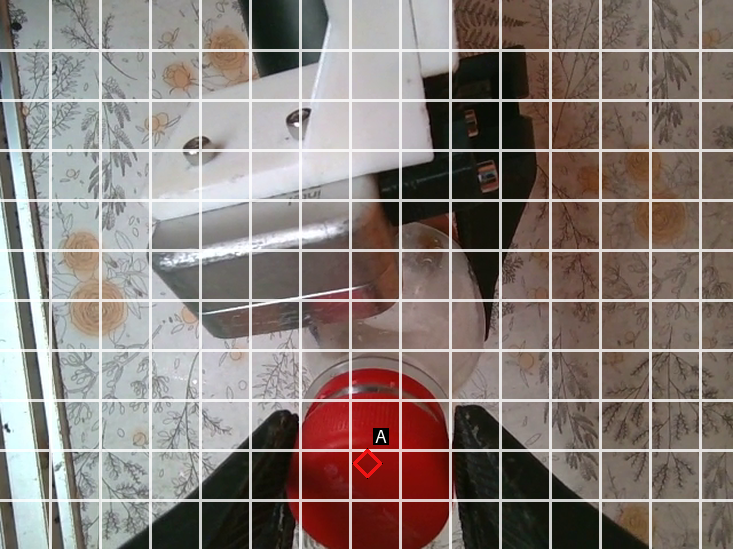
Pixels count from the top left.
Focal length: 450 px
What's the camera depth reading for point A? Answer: roughly 77 mm
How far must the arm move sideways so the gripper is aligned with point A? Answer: 2 mm to the left
